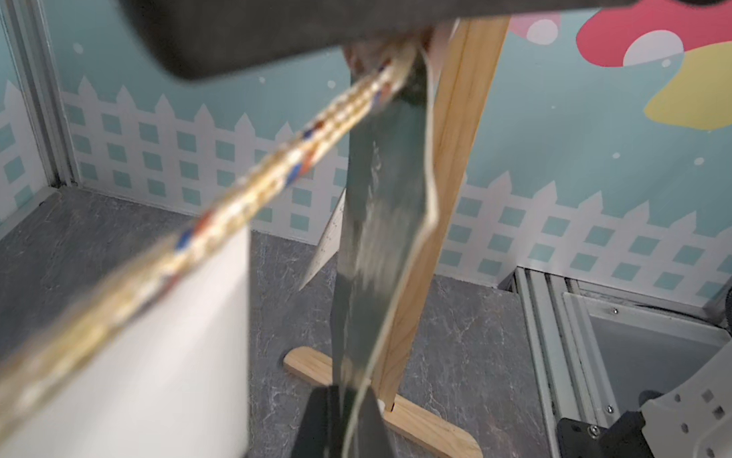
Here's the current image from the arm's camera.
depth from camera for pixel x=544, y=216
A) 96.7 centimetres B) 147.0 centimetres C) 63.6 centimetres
C) 63.6 centimetres
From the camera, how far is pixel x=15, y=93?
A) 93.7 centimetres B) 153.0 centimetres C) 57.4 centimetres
C) 57.4 centimetres
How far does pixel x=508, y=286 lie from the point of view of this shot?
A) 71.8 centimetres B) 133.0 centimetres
A) 71.8 centimetres
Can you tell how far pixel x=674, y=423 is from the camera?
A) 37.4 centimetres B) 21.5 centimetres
A) 37.4 centimetres
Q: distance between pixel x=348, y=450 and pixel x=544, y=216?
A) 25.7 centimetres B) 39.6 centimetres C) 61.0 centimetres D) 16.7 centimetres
C) 61.0 centimetres
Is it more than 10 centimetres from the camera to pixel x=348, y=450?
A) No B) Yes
A) No
